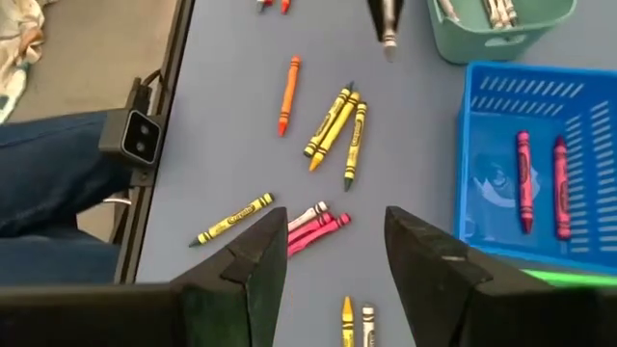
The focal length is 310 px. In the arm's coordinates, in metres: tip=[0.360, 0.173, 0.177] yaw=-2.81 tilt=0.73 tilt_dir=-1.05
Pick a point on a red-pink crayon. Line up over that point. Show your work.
Red-pink crayon: pixel (525, 201)
Spot straight below the gripper: (353, 262)
Error right in the picture: about 0.147 m
Error up in the picture: about 0.045 m
Picture right, in the arm's axes = (cos(yaw), sin(yaw)) = (cos(-2.81), sin(-2.81)) = (-0.946, -0.326)
Picture up, in the arm's axes = (-sin(yaw), cos(yaw)) = (0.326, -0.946)
Move = error right * picture right + error up * picture up = 0.147 * (-0.946, -0.326) + 0.045 * (0.326, -0.946) = (-0.124, -0.090) m
Target = tip + move = (0.360, 0.173) + (-0.124, -0.090) = (0.236, 0.083) m
Distance to move = sqrt((-0.124)^2 + (-0.090)^2) = 0.153 m
Lined up before moving (within 0.02 m)? 0.153 >= 0.02, so no
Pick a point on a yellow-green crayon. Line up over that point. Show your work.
Yellow-green crayon: pixel (262, 201)
Spot straight below the gripper: (353, 262)
Error right in the picture: about -0.080 m
Error up in the picture: about 0.054 m
Picture right, in the arm's axes = (cos(yaw), sin(yaw)) = (cos(-2.81), sin(-2.81)) = (-0.946, -0.326)
Picture up, in the arm's axes = (-sin(yaw), cos(yaw)) = (0.326, -0.946)
Move = error right * picture right + error up * picture up = -0.080 * (-0.946, -0.326) + 0.054 * (0.326, -0.946) = (0.093, -0.025) m
Target = tip + move = (0.360, 0.173) + (0.093, -0.025) = (0.453, 0.148) m
Distance to move = sqrt(0.093^2 + (-0.025)^2) = 0.096 m
Lined up before moving (within 0.02 m)? 0.096 >= 0.02, so no
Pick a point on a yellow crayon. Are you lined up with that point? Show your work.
Yellow crayon: pixel (352, 101)
Spot straight below the gripper: (353, 262)
Error right in the picture: about 0.008 m
Error up in the picture: about 0.152 m
Picture right, in the arm's axes = (cos(yaw), sin(yaw)) = (cos(-2.81), sin(-2.81)) = (-0.946, -0.326)
Picture up, in the arm's axes = (-sin(yaw), cos(yaw)) = (0.326, -0.946)
Move = error right * picture right + error up * picture up = 0.008 * (-0.946, -0.326) + 0.152 * (0.326, -0.946) = (0.042, -0.146) m
Target = tip + move = (0.360, 0.173) + (0.042, -0.146) = (0.402, 0.027) m
Distance to move = sqrt(0.042^2 + (-0.146)^2) = 0.152 m
Lined up (within 0.02 m)? 0.152 >= 0.02, so no
